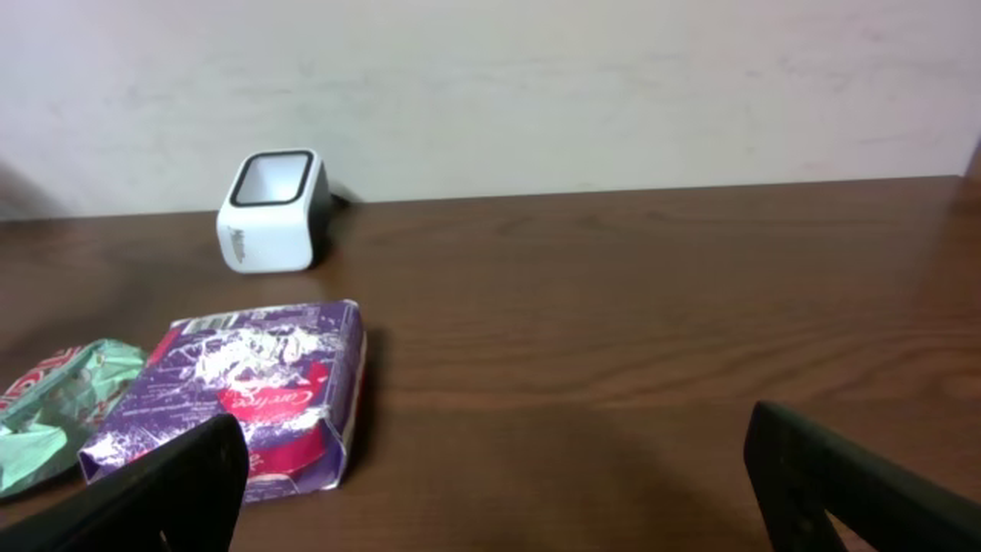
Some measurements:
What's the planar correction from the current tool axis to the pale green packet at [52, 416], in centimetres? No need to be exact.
left: 25 centimeters, then down: 12 centimeters
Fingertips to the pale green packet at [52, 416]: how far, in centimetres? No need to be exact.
32 centimeters
